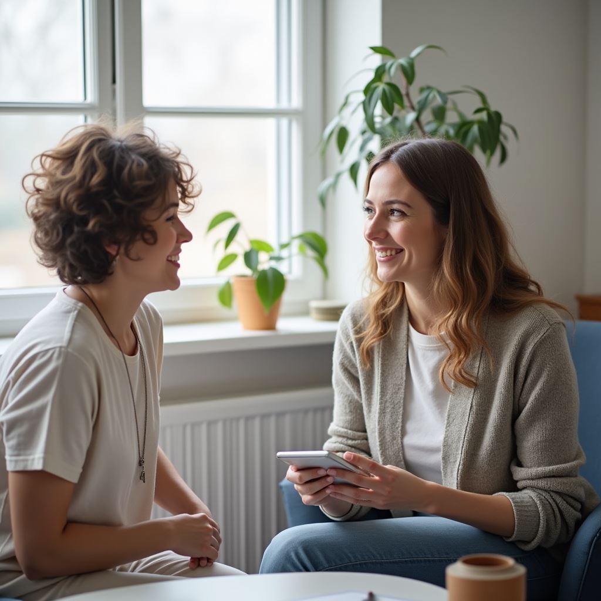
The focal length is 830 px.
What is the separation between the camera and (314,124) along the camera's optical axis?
2.77 meters

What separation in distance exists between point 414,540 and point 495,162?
1.55 meters

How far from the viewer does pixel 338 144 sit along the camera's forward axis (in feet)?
7.72

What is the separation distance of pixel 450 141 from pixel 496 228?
21 cm

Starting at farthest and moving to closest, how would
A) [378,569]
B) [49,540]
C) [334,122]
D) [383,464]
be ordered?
[334,122]
[383,464]
[378,569]
[49,540]

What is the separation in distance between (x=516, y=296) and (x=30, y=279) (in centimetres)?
141

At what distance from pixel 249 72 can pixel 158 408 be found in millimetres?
1488

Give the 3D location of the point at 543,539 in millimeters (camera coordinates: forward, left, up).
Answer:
(1621, -475, -467)

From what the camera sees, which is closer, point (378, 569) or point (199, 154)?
point (378, 569)

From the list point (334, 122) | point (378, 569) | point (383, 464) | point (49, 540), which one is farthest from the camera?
point (334, 122)

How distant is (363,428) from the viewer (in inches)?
76.9

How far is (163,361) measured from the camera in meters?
2.38

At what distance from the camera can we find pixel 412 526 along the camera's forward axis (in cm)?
161

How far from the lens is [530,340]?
170 cm

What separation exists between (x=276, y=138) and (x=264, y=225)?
0.97ft

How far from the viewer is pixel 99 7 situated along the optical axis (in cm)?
238

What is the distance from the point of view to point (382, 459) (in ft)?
6.08

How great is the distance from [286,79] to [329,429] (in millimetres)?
1312

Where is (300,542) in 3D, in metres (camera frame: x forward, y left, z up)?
(1.57, 0.00, -0.46)

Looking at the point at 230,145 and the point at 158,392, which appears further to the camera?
the point at 230,145

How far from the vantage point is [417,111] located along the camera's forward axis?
88.8 inches

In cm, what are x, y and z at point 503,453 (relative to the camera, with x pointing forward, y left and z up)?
(173, -42, -32)
